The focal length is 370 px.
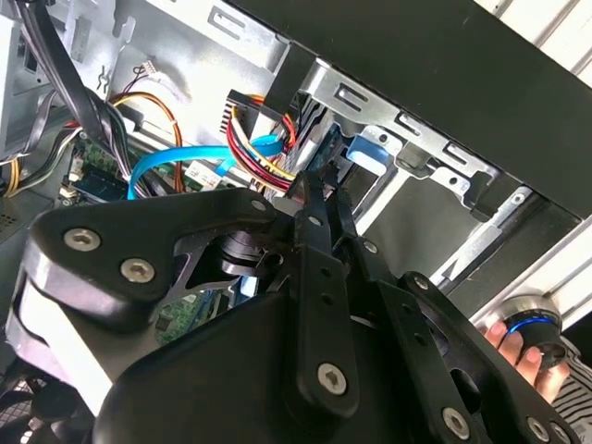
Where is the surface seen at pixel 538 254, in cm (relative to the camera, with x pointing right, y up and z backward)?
(10.2, -1.4, -15.1)

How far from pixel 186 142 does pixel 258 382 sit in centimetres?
27.9

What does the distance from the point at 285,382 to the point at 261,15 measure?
0.10 metres

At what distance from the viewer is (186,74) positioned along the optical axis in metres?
0.29

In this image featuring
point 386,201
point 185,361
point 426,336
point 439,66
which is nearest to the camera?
point 185,361

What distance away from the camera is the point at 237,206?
10.7cm

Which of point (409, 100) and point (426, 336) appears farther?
point (409, 100)

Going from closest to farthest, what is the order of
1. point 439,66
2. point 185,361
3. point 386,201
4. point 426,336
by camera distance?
point 185,361
point 426,336
point 439,66
point 386,201

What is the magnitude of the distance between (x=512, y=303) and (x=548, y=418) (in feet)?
1.17

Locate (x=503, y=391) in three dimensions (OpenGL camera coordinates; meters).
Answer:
(0.049, -0.040, -0.085)

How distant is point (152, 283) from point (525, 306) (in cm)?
42.2

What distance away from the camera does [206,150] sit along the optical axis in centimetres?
20.8

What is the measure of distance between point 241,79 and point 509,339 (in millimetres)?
358

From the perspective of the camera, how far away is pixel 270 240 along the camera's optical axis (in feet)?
0.38

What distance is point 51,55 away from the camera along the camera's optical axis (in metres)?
0.16

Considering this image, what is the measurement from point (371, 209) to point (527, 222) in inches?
2.45

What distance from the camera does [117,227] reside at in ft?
0.25

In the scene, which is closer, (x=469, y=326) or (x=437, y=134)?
(x=469, y=326)

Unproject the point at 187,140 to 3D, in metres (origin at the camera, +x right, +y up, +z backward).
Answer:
(-0.092, 0.069, -0.315)

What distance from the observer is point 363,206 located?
0.549 ft

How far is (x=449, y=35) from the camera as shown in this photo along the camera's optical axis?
11.1 cm

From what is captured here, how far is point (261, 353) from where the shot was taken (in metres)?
0.07

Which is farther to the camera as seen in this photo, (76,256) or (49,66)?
(49,66)
